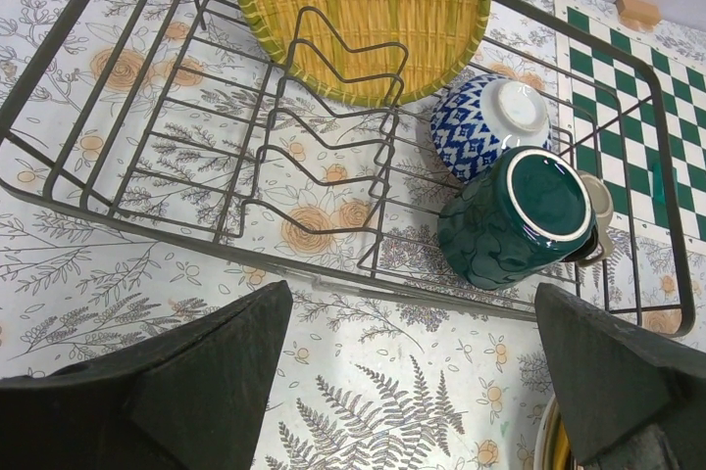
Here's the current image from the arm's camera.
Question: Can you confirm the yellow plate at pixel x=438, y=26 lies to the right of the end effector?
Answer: Yes.

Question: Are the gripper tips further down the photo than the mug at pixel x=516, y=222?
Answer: Yes.

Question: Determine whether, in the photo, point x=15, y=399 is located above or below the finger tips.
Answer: Below.

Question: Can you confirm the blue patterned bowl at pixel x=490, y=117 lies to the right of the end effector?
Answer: Yes.

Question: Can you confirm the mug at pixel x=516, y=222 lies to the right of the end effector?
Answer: Yes.

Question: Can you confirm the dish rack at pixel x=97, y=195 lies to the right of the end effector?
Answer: No.

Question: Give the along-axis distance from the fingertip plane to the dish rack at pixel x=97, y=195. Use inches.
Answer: 3.8

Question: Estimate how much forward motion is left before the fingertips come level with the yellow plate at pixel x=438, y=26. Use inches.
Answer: 9.6

